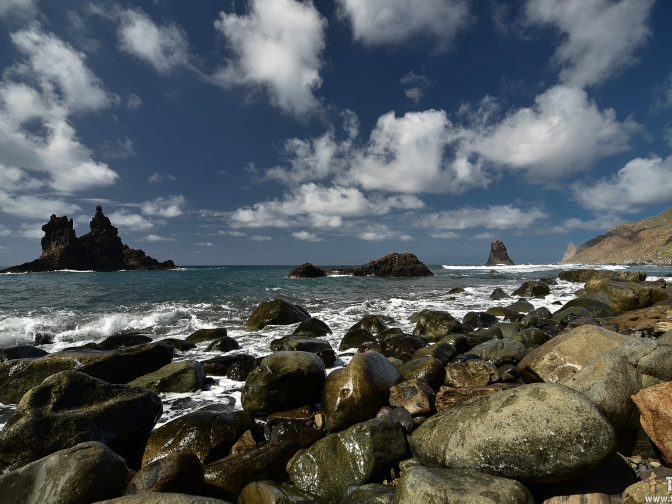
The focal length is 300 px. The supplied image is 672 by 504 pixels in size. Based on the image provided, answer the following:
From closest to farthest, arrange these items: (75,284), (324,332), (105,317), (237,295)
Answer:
(324,332) → (105,317) → (237,295) → (75,284)

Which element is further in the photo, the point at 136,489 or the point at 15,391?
the point at 15,391

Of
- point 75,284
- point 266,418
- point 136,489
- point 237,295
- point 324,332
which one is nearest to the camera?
point 136,489

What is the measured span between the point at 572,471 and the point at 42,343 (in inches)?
644

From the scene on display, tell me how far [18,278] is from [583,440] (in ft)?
236

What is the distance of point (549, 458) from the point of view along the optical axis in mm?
2794

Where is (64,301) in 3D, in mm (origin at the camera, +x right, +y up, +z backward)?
(-17882, -3358, -21016)

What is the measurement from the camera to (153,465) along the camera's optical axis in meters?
3.61

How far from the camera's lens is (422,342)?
350 inches

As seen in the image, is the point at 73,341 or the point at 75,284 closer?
the point at 73,341

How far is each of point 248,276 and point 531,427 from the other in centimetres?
5303

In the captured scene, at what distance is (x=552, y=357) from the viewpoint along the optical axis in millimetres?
5396

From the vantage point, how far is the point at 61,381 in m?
5.09

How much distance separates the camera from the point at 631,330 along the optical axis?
897 centimetres

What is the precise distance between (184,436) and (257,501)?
6.49ft

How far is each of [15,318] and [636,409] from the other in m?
22.0

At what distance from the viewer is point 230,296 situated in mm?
23045

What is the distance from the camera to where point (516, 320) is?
13042 mm

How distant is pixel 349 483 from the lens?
3.75 meters

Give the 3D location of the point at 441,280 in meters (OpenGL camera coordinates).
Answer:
(14.74, -4.03, -40.89)

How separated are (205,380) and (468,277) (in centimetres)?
4275

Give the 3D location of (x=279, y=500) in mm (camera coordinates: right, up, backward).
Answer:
(-588, -2621, -3197)

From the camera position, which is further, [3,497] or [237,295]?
[237,295]
